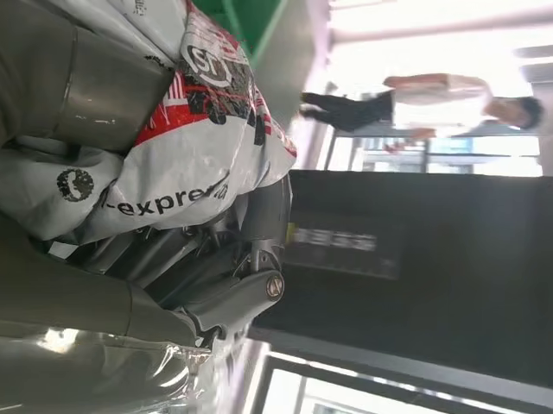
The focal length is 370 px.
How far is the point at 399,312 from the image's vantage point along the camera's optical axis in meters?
0.252

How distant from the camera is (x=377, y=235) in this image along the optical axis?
289 mm

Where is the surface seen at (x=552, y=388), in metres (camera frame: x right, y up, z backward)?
(0.147, -0.098, -0.208)

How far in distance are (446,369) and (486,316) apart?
4.1 centimetres

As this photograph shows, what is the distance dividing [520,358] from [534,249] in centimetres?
7.3

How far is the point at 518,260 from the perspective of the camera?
250 millimetres

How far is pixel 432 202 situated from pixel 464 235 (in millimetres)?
35

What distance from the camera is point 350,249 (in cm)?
28.8

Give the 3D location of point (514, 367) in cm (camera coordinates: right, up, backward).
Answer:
(13.4, -9.1, -21.7)

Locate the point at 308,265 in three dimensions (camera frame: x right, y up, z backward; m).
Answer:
(0.024, -0.045, -0.290)

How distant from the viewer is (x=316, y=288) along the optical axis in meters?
0.277

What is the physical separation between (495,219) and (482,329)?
8.1cm

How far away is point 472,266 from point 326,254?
0.099m

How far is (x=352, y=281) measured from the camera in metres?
0.273

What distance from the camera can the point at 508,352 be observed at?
0.729 feet

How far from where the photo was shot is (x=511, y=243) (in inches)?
10.15

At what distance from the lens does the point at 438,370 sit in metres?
0.231

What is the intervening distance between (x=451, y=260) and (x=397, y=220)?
48mm
